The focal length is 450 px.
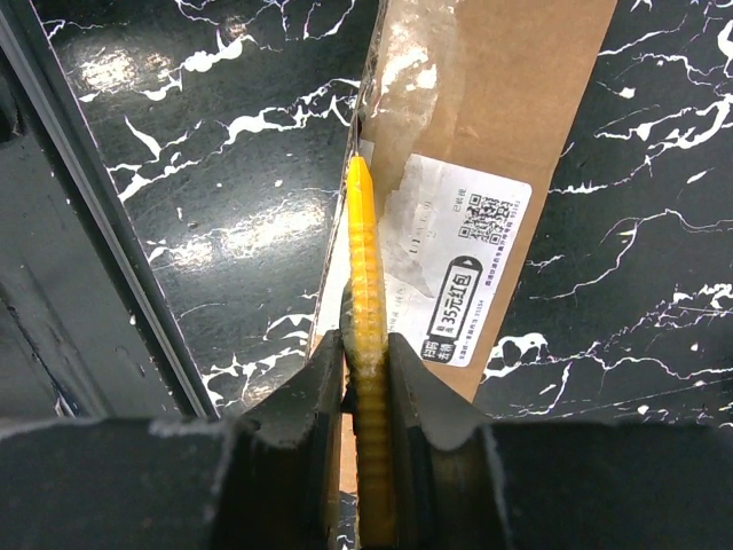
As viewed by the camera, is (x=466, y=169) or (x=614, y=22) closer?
(x=466, y=169)

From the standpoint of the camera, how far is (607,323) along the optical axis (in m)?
0.258

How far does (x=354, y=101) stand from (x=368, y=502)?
0.178 m

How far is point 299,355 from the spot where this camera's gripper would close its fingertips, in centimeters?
12.3

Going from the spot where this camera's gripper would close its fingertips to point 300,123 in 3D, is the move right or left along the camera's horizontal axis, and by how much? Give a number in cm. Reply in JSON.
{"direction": "left", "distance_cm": 3.2}

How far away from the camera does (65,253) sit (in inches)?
9.35

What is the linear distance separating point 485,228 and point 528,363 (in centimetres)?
13.6

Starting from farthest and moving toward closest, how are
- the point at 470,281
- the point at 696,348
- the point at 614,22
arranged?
the point at 696,348
the point at 614,22
the point at 470,281

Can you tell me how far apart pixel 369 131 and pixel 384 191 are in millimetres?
21

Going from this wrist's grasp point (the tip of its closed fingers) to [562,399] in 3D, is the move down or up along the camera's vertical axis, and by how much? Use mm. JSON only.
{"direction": "down", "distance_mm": 54}

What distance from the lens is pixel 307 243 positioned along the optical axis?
23.9cm

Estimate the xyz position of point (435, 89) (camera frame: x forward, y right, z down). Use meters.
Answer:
(0.145, 0.021, -0.061)

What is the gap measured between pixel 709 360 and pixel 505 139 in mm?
220

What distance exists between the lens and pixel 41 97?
21.3 cm

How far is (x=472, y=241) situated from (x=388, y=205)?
33 mm

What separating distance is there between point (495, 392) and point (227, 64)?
0.231m

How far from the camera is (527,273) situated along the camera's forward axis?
9.71 inches

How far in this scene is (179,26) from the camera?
20.2 cm

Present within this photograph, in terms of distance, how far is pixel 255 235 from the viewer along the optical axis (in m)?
0.237

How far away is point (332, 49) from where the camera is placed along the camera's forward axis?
207 millimetres

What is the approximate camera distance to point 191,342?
258mm

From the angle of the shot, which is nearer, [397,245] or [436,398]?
[436,398]

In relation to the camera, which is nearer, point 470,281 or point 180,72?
point 470,281

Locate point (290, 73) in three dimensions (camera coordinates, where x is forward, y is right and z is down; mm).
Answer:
(210, -38, -97)

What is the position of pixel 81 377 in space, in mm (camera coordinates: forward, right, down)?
(263, -171, 58)

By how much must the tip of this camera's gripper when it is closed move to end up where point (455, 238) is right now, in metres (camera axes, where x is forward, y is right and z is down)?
(0.014, 0.032, -0.034)

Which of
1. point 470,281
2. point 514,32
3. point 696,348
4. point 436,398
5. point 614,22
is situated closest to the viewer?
point 436,398
